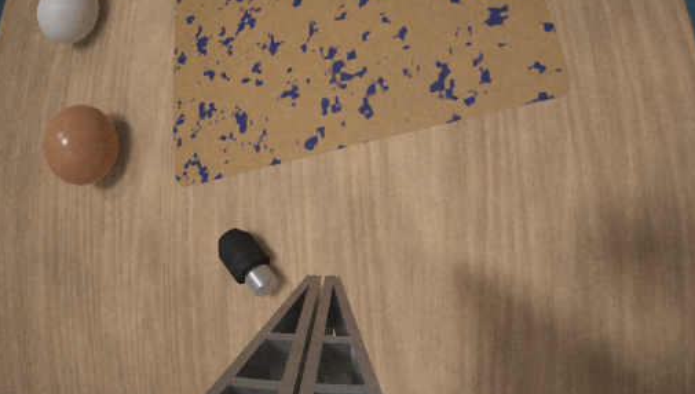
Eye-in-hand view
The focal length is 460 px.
(1) Say how far the ball at pixel 80,145 is from the plug at pixel 247,262. Give it in millimetres.
Solution: As the crow flies, the ball at pixel 80,145 to the plug at pixel 247,262 is 141 millimeters.
(2) Work out how far the ball at pixel 80,145 is from the camera's viewpoint. Give it in millimetres.
Solution: The estimated depth of the ball at pixel 80,145 from the camera is 263 millimeters.
(3) Could you tell me how far apart the spot at 169,310 and the spot at 604,119 really are (millimetres)?
Solution: Between the spot at 169,310 and the spot at 604,119, the distance is 274 millimeters.
(4) Of the spot at 604,119 and the plug at pixel 247,262, which lies nearer to the camera?
Solution: Of the spot at 604,119 and the plug at pixel 247,262, the lower depth value goes to the spot at 604,119.
(5) Which is nearer in depth, the spot at 169,310 or the spot at 544,186?
Solution: Out of the spot at 169,310 and the spot at 544,186, closest to the camera is the spot at 544,186.
(6) How far off is the spot at 464,166 from whoever took this picture (millimetres)?
Solution: The spot at 464,166 is at a depth of 216 millimeters.
(7) Which one's further back, the spot at 687,128 or the spot at 62,58?
Solution: Measured from the camera, the farther of the spot at 687,128 and the spot at 62,58 is the spot at 62,58.
(8) Can you tell how far the spot at 586,318 is from the camera (millimetres)?
Solution: Relative to the camera, the spot at 586,318 sits at a depth of 187 millimeters.
